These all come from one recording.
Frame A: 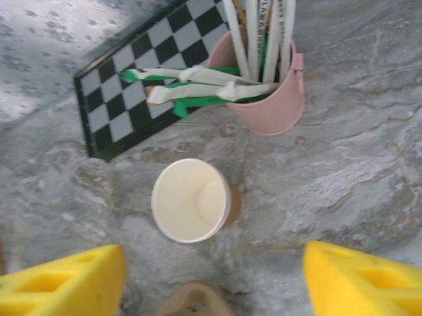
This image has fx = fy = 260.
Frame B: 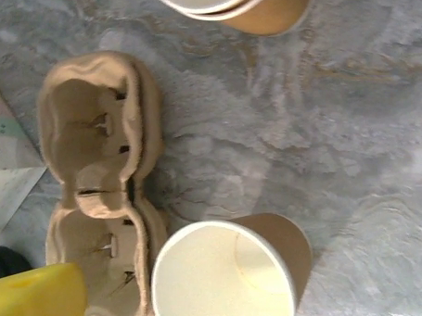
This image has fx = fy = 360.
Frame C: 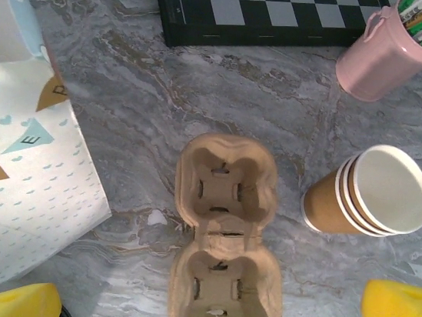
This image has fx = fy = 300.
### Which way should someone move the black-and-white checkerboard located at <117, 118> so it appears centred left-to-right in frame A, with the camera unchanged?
right

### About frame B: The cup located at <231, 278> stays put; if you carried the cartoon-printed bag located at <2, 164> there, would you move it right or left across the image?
right

